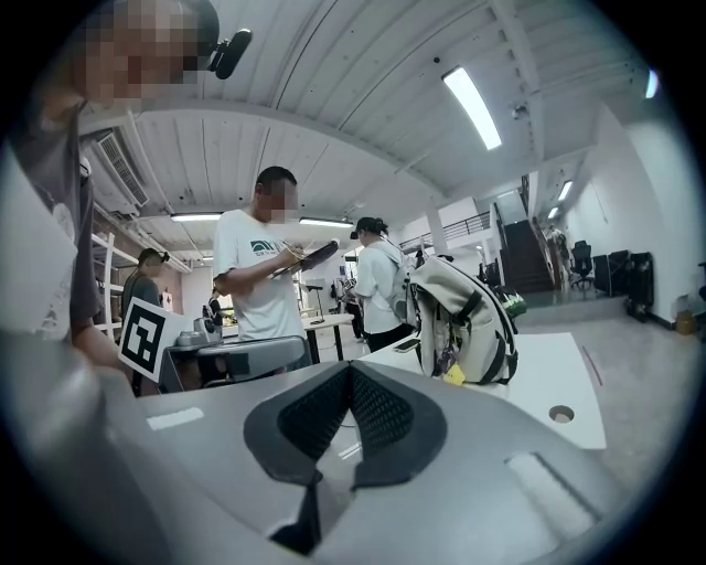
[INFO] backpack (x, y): column 462, row 321
